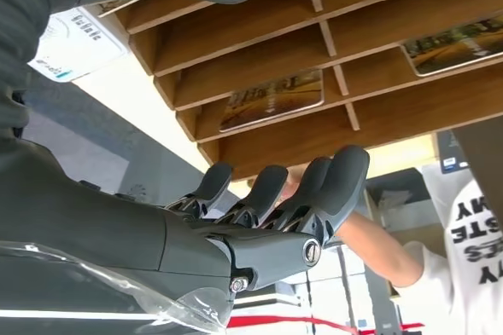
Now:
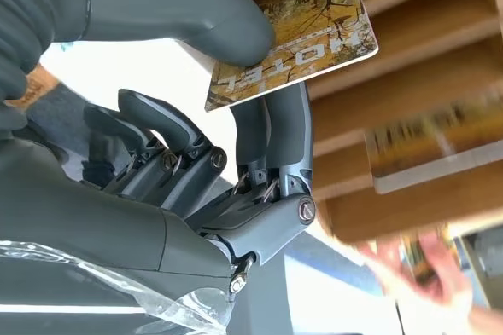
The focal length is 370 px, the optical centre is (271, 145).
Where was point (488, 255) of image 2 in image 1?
[388, 213]
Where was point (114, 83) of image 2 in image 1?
out of view
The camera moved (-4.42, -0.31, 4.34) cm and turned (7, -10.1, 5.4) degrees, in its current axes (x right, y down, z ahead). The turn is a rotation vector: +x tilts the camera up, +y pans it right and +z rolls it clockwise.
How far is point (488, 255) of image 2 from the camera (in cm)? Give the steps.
In image 1: (388, 213)
Lens distortion: small
Corrected for the turn = (388, 213) rotated by (-7, 10.1, -5.4) degrees = (479, 253)
Parallax in x = 479 − 488 = -9 px, too small to triangulate
Depth ≈ 255.7 cm
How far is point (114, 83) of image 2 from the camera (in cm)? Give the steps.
In image 1: out of view, so can't triangulate
Depth ≈ 23.5 cm
